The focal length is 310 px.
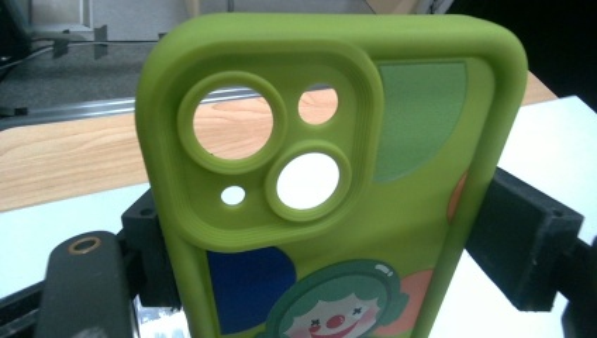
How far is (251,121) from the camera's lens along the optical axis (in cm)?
35.8

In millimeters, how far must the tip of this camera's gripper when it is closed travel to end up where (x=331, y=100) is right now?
315

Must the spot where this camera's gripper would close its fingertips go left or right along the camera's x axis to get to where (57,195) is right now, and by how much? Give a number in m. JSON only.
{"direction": "left", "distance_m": 0.209}

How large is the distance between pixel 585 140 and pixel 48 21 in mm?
1552

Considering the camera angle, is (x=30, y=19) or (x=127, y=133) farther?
(x=30, y=19)

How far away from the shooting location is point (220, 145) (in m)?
0.328

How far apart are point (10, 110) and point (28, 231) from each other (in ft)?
3.076

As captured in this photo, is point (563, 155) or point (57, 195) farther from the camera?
point (563, 155)

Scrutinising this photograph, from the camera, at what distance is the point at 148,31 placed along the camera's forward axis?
125.2 centimetres

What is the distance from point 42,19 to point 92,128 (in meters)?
1.185

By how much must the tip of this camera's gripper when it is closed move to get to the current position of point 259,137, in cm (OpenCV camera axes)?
(-5.4, -3.8, 23.6)

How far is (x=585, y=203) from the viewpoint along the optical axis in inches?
14.81

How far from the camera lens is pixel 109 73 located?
1.060 meters

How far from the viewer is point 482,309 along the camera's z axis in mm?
271

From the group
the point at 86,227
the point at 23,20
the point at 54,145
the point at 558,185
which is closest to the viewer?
the point at 86,227

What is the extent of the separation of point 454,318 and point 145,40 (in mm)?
1370

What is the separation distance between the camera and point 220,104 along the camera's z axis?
0.360 m

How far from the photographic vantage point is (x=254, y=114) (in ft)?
1.194

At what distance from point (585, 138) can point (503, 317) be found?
0.356 metres

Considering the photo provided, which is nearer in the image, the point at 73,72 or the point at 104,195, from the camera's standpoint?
the point at 104,195

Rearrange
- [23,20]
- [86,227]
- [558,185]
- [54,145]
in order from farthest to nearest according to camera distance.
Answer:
1. [23,20]
2. [558,185]
3. [54,145]
4. [86,227]

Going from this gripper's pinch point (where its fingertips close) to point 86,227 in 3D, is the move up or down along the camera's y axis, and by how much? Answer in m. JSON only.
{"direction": "down", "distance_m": 0.043}

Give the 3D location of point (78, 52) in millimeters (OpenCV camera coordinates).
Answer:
(-788, -416, 1083)

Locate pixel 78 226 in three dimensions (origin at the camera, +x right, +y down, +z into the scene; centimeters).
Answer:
(-16.8, 4.3, 23.1)

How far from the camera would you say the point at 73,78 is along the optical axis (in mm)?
1018

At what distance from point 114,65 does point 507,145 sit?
120.7 cm

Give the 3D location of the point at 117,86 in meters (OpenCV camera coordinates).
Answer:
(-0.619, -0.283, 1.037)
